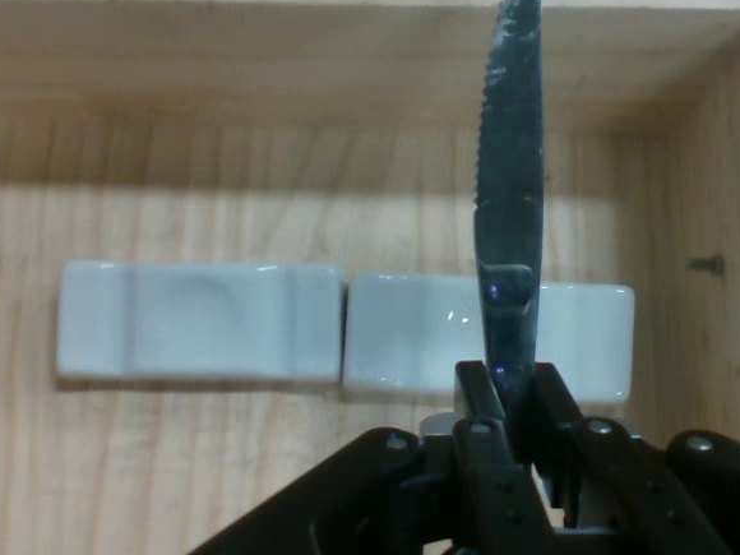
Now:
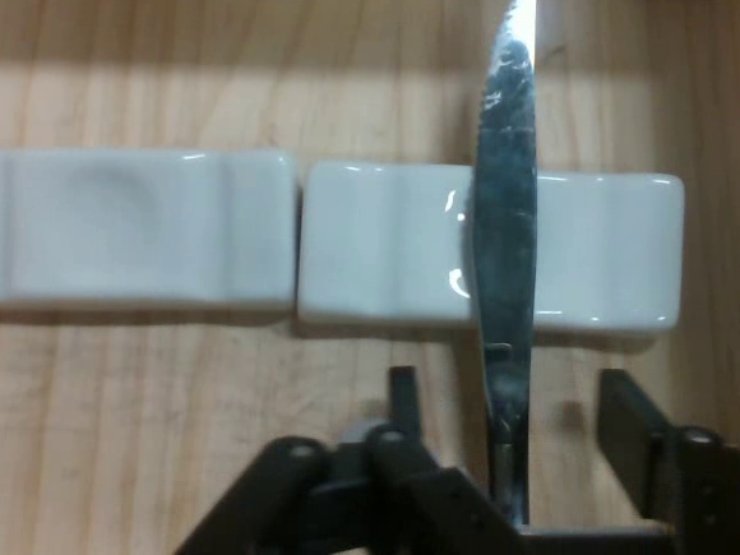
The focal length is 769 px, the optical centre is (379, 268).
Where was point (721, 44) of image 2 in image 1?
[670, 176]
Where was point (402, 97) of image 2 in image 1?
[422, 214]
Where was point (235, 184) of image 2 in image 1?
[297, 289]
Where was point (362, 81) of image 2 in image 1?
[392, 202]
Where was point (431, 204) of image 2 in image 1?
[446, 305]
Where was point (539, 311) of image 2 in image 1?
hidden
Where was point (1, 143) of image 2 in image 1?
[119, 251]
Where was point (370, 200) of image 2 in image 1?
[398, 302]
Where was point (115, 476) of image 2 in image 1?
[205, 508]
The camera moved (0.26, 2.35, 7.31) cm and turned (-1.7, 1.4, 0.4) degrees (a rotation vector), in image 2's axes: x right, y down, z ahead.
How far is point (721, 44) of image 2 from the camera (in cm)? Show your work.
Match in image 1: (670, 176)
Lens distortion: small
With the camera's turn undone = (670, 176) rotated by (1.7, -1.4, -0.4) degrees = (649, 152)
Disparity in y = 152 − 44 = 108 px
Pixels from centre = 152 − 268 = -116 px
Depth = (focal length × move down − pixels from centre × move ahead) ÷ disparity = (769 × 2.35 − (-116) × 7.31) ÷ 108 = (1807.15 − (-847.96)) ÷ 108 = 2655.11 ÷ 108 = 24.6 cm
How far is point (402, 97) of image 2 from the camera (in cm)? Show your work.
Match in image 1: (422, 214)
Lens distortion: small
With the camera's turn undone = (422, 214) rotated by (1.7, -1.4, -0.4) degrees = (403, 191)
Disparity in y = 191 − 97 = 94 px
Pixels from centre = 191 − 268 = -77 px
Depth = (focal length × move down − pixels from centre × move ahead) ÷ disparity = (769 × 2.35 − (-77) × 7.31) ÷ 94 = (1807.15 − (-562.87)) ÷ 94 = 2370.02 ÷ 94 = 25.2 cm
